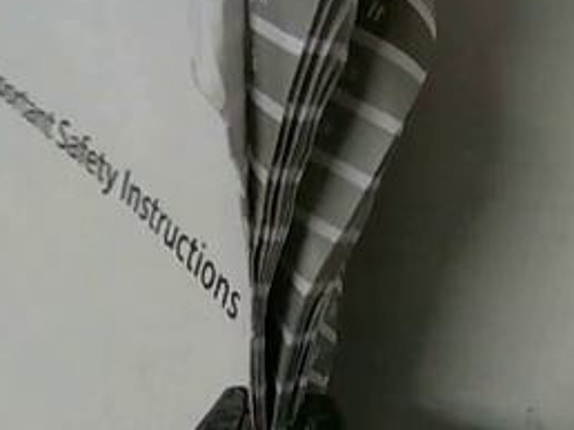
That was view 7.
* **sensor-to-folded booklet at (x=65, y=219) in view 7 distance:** 25.3 cm
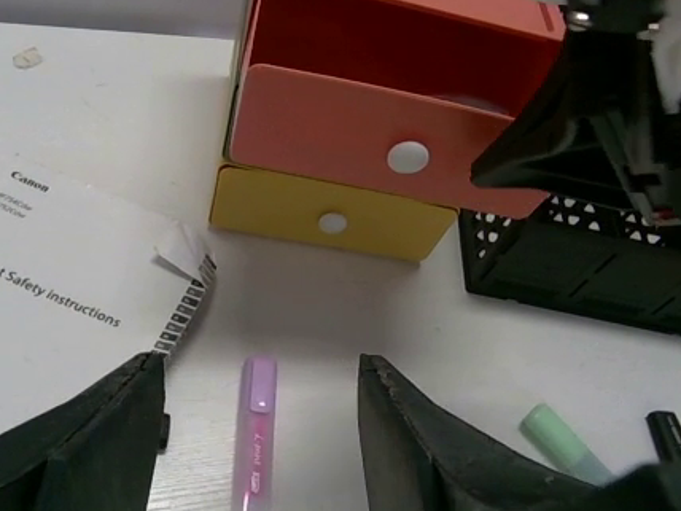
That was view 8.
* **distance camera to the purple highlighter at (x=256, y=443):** 39.2 cm
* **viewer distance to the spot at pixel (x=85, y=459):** 8.6 cm
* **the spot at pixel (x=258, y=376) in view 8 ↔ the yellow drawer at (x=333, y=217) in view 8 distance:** 13.9 cm
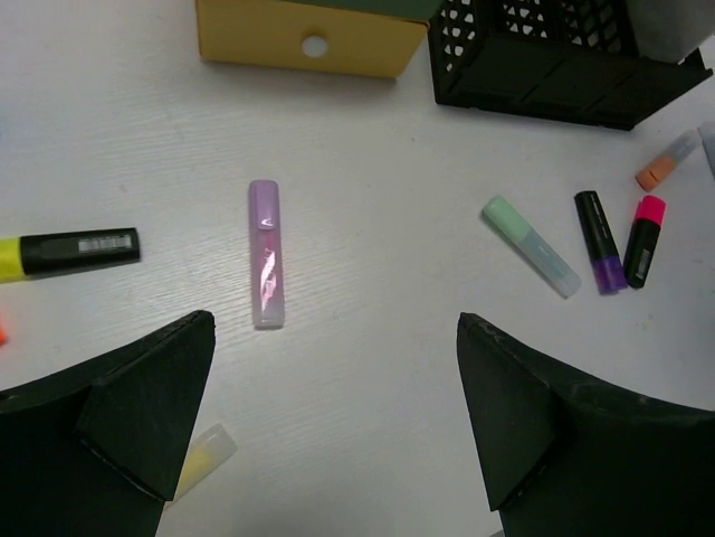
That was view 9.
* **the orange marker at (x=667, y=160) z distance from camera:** 48.7 cm
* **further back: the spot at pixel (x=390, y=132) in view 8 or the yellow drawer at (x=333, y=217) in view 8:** The yellow drawer at (x=333, y=217) in view 8
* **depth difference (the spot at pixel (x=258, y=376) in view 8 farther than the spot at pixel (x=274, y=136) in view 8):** 8.7 cm
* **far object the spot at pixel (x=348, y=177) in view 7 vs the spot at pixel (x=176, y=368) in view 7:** The spot at pixel (x=176, y=368) in view 7
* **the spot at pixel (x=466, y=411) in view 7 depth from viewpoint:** 15.9 cm
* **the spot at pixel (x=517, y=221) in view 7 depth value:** 15.3 cm
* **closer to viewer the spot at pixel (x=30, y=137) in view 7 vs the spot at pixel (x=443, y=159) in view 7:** The spot at pixel (x=443, y=159) in view 7
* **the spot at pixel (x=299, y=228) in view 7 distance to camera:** 14.5 cm
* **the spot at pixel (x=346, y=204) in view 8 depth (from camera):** 48.0 cm
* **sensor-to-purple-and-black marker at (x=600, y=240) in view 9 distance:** 43.3 cm
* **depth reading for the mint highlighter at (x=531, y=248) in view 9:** 40.6 cm
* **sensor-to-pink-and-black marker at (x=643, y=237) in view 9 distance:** 44.8 cm
